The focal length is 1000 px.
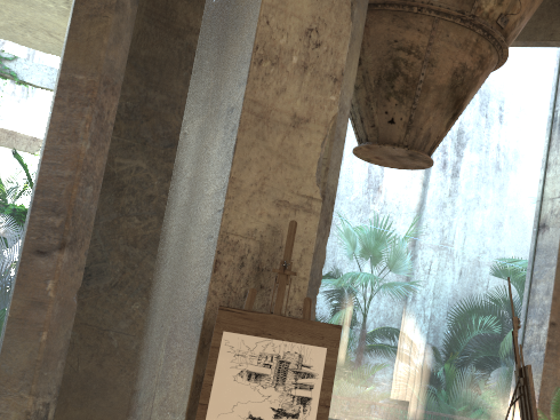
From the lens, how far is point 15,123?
5729 cm

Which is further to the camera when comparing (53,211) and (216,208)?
(53,211)

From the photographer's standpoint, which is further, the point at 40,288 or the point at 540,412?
the point at 540,412

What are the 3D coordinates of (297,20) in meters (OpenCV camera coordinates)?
(0.12, -1.16, 6.29)

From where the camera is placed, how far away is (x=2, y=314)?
42.1 meters

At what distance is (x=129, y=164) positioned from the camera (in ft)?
30.9

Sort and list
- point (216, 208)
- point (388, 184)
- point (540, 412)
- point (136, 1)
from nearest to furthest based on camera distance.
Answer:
point (216, 208) → point (136, 1) → point (540, 412) → point (388, 184)

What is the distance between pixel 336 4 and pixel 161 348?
2.43 m

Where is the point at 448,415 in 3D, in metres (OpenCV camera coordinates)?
(8.42, 10.32, 49.36)

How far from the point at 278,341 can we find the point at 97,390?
4329 millimetres

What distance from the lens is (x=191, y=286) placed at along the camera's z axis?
614cm

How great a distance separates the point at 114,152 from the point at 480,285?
4914 centimetres

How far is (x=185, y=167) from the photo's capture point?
6.78 m

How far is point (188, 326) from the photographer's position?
19.8ft

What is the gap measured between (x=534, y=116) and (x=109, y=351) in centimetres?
5201

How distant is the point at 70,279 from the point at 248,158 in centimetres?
179

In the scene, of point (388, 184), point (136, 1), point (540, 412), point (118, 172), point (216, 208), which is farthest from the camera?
point (388, 184)

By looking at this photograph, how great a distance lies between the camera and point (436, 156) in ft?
185

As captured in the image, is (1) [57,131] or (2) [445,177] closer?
(1) [57,131]

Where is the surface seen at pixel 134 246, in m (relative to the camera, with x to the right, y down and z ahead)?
(-1.34, 0.35, 9.55)

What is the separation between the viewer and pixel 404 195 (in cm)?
5532

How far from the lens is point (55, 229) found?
7018mm

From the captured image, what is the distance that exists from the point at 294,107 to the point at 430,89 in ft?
12.1
